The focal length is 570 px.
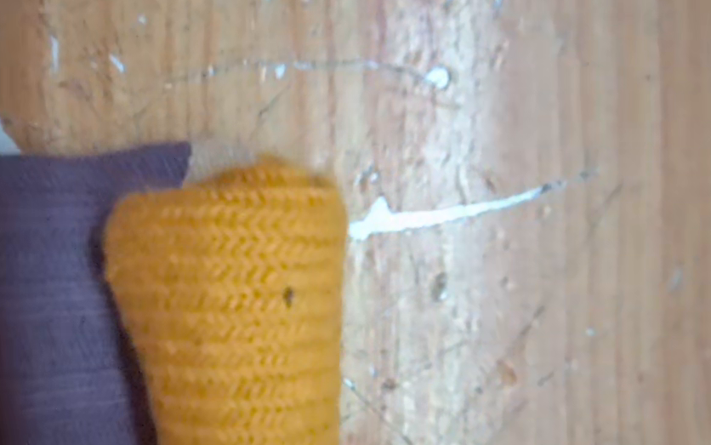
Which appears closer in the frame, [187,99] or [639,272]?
[187,99]

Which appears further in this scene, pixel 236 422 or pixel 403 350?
pixel 403 350

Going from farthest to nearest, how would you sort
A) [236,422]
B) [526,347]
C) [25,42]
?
[526,347] > [25,42] > [236,422]

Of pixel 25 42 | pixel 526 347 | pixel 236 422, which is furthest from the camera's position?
pixel 526 347

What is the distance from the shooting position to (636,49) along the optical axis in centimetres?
11.6

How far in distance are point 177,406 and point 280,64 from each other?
0.06 metres

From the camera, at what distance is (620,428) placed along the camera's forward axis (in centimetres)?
11.4

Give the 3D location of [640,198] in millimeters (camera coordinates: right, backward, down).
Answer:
(49, -116, -3)

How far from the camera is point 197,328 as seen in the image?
0.07 m

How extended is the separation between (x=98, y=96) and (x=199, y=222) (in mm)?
36

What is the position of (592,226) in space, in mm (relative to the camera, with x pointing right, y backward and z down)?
(41, -113, 2)

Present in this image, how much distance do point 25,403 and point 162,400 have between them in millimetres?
24

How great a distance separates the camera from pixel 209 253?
0.227 ft

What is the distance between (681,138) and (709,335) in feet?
0.11

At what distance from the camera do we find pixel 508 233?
0.357 ft

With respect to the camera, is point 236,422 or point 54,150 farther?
point 54,150

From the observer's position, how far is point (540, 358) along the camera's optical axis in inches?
4.33

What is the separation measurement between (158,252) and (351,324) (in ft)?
0.13

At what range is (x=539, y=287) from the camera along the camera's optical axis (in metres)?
0.11

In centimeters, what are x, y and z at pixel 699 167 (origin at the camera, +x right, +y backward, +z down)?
(6.0, -11.9, -0.8)

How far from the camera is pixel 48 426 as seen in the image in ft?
0.25

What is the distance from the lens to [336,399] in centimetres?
7.9

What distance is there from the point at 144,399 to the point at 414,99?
6.5 centimetres
